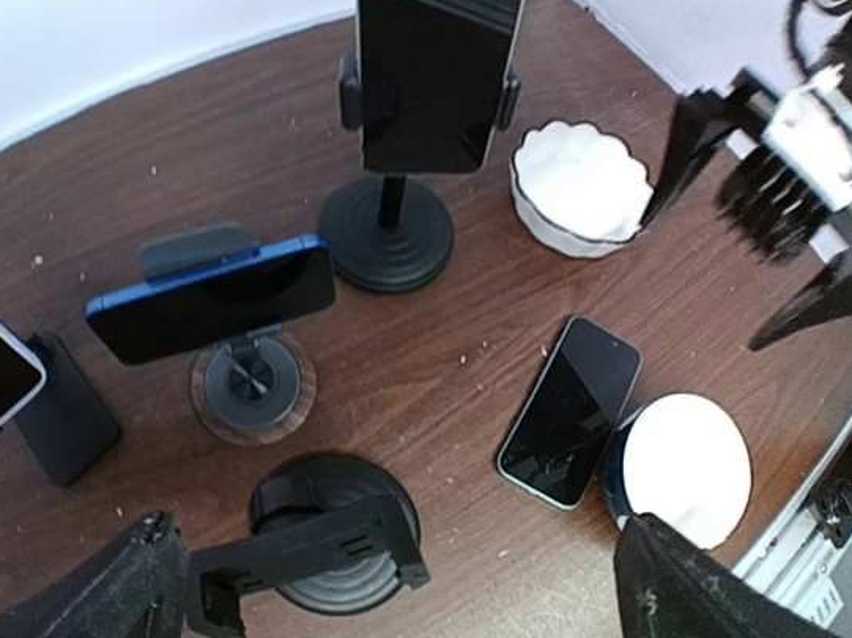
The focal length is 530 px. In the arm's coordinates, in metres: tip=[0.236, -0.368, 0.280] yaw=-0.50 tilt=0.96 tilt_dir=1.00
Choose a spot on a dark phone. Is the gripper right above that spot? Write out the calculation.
Dark phone: at (437, 14)
Going straight down, the gripper lands at: (385, 552)
Error right in the picture ≈ 0.016 m
Error up in the picture ≈ 0.200 m
Picture right, in the arm's axes = (cos(yaw), sin(yaw)) = (cos(-0.50), sin(-0.50)) = (0.878, -0.479)
Picture up, in the arm's axes = (-sin(yaw), cos(yaw)) = (0.479, 0.878)
Move = error right × picture right + error up × picture up = 0.016 × (0.878, -0.479) + 0.200 × (0.479, 0.878) = (0.110, 0.168) m
Target = tip + move = (0.236, -0.368) + (0.110, 0.168) = (0.346, -0.200) m
Distance to move = √(0.110² + 0.168²) = 0.201 m
Lined up (within 0.02 m)? 0.201 ≥ 0.02, so no
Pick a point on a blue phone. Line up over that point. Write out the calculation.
Blue phone: at (188, 311)
Going straight down, the gripper lands at: (385, 552)
Error right in the picture ≈ -0.107 m
Error up in the picture ≈ 0.126 m
Picture right, in the arm's axes = (cos(yaw), sin(yaw)) = (cos(-0.50), sin(-0.50)) = (0.878, -0.479)
Picture up, in the arm's axes = (-sin(yaw), cos(yaw)) = (0.479, 0.878)
Move = error right × picture right + error up × picture up = -0.107 × (0.878, -0.479) + 0.126 × (0.479, 0.878) = (-0.034, 0.162) m
Target = tip + move = (0.236, -0.368) + (-0.034, 0.162) = (0.202, -0.206) m
Distance to move = √((-0.034)² + 0.162²) = 0.166 m
Already lined up (within 0.02 m)? 0.166 ≥ 0.02, so no
